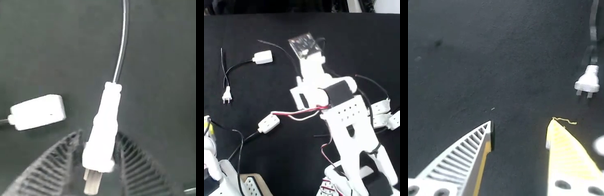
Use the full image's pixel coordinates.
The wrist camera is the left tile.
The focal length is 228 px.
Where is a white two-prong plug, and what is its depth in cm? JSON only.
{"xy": [100, 132], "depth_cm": 11.7}
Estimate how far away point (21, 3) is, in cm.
26.0
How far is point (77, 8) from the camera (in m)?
0.256
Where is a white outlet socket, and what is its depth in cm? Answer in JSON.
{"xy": [37, 112], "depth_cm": 24.1}
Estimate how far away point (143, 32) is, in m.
0.253
